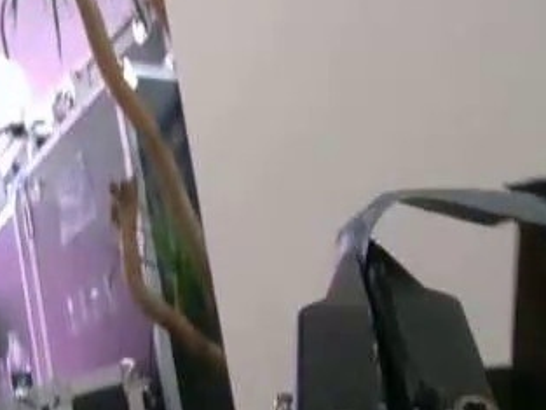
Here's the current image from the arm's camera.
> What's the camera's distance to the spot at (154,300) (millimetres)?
The camera is 1248 millimetres from the spot at (154,300).
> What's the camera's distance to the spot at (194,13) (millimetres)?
The camera is 849 millimetres from the spot at (194,13).
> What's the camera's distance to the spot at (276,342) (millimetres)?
The camera is 736 millimetres from the spot at (276,342).
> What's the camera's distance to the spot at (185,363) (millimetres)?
The camera is 1536 millimetres from the spot at (185,363).
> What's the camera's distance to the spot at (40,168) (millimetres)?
The camera is 1938 millimetres from the spot at (40,168).
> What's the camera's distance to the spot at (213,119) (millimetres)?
The camera is 817 millimetres from the spot at (213,119).
